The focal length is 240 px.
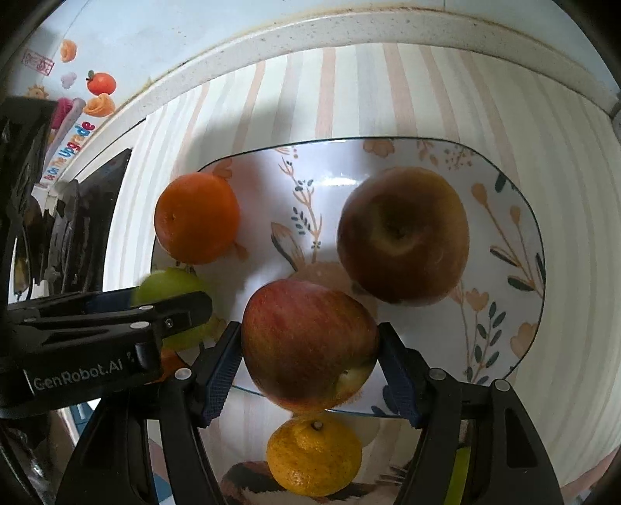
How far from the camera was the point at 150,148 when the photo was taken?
0.24 meters

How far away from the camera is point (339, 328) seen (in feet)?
0.28

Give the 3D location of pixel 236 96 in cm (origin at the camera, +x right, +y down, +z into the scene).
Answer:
(-7.7, -17.9, 20.3)

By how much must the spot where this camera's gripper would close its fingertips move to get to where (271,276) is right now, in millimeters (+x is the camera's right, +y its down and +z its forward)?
(-26, -28, 29)

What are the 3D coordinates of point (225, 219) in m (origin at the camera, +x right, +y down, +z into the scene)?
(-0.052, -0.027, 0.140)

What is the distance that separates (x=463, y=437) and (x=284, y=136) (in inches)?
10.68

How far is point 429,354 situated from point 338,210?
0.344ft

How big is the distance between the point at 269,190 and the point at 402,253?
111 millimetres

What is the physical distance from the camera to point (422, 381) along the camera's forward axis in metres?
0.07

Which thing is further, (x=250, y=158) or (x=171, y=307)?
(x=250, y=158)

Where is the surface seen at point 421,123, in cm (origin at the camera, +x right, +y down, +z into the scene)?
(8.5, -10.5, 14.4)

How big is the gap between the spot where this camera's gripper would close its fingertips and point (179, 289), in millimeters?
82

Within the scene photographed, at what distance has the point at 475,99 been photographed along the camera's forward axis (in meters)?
0.13

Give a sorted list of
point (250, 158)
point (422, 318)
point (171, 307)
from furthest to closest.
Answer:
point (250, 158), point (422, 318), point (171, 307)

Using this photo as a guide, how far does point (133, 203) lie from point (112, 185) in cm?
10.2

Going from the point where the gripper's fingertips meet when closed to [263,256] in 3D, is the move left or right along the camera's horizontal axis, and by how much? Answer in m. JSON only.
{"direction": "left", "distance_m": 0.032}

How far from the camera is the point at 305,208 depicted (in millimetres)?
156

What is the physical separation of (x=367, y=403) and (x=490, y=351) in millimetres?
77

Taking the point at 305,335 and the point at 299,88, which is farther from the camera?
the point at 299,88

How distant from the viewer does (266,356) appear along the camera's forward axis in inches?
3.24

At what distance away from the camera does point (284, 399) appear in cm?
8.3

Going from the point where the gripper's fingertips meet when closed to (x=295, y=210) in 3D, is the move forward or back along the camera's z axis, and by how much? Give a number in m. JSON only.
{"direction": "forward", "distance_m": 0.028}

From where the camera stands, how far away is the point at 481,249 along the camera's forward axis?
0.382 ft

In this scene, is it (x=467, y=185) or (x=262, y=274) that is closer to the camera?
(x=467, y=185)

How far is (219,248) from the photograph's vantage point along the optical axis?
147 millimetres

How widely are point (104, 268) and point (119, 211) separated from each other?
3.27 inches

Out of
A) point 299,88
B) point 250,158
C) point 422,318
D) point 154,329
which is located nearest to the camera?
point 154,329
